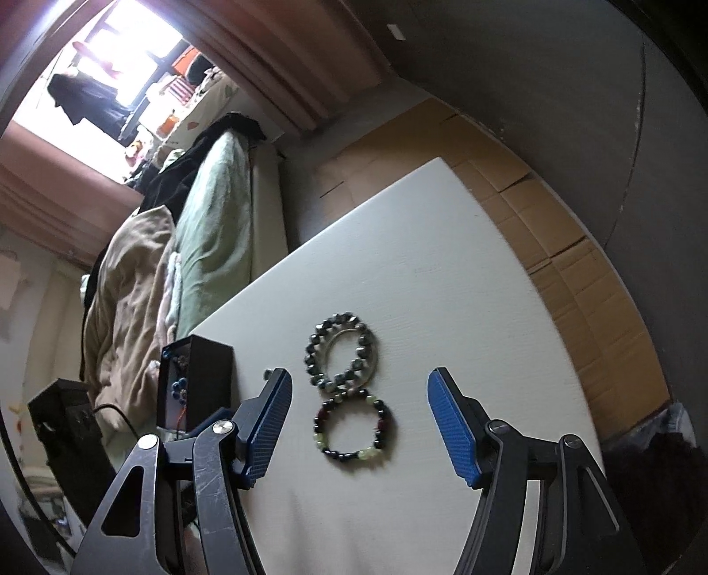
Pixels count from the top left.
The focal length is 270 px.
As far as I can tell, point (255, 300) is twelve inches from the camera.
Checking point (141, 200) against point (376, 75), the farther from the camera turns out to be point (141, 200).
Between point (244, 306) and point (371, 427), the one closer to the camera is point (371, 427).
Point (371, 427) and point (244, 306) sit about nine inches from each other.
Looking through the camera, point (525, 182) is about twenty-four inches away.
From the viewpoint of this photo, point (416, 232) is eight inches away.
